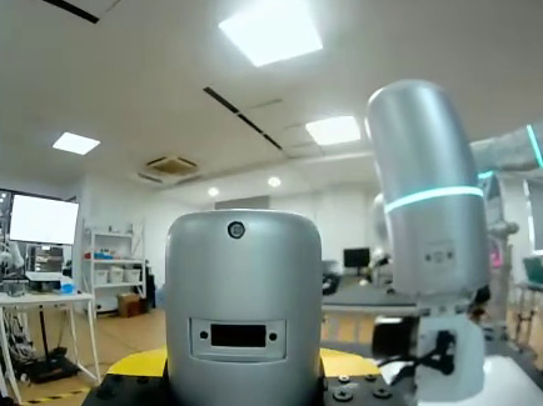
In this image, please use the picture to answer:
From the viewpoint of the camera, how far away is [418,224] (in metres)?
0.180

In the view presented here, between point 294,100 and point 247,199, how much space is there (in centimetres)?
344.3

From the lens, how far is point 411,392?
0.504 feet

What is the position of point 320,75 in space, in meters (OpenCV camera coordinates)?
(0.485, -1.229, 2.306)

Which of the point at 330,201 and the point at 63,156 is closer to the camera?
the point at 63,156

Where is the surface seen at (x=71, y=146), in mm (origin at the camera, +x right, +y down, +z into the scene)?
(-2783, -915, 2938)

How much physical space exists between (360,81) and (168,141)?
8.455ft

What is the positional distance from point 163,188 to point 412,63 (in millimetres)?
4939

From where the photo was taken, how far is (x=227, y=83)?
2372mm

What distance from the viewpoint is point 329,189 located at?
530.7 centimetres

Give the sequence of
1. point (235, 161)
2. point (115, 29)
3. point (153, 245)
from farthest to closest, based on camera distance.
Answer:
point (153, 245)
point (235, 161)
point (115, 29)

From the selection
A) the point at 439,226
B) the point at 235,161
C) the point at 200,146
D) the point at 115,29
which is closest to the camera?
the point at 439,226

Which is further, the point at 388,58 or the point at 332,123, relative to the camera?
the point at 332,123

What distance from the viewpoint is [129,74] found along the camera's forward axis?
198.8 cm

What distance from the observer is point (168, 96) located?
96.51 inches

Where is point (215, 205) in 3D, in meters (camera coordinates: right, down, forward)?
(-1.225, 0.046, 5.779)

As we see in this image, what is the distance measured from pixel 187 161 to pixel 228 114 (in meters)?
1.567

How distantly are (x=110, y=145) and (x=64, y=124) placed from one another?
0.861m

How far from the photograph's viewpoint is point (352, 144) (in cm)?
378.9

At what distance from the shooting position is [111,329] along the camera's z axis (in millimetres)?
2862

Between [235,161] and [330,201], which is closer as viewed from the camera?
[235,161]

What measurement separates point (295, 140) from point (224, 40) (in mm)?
2025

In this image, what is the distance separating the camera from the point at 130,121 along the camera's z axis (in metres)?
2.770
